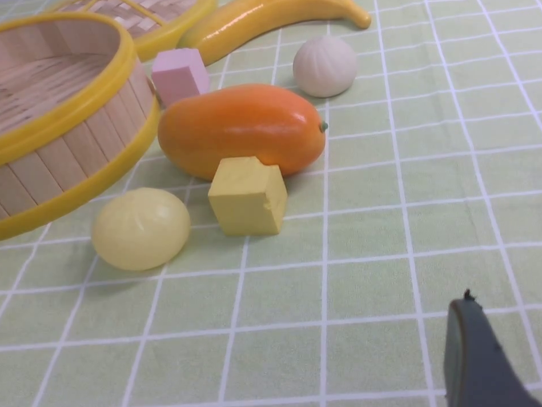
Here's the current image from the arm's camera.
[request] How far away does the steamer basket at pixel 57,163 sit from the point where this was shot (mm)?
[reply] The steamer basket at pixel 57,163 has a depth from the camera of 363 mm.
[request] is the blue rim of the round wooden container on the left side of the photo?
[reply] it's on the left, but the rim is yellow
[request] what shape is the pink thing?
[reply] a block, roughly a cube
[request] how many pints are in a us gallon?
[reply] 8 pints
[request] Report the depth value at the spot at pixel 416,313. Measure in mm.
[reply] The photo places the spot at pixel 416,313 at a depth of 262 mm.
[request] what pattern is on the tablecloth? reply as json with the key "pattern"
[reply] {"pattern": "grid"}
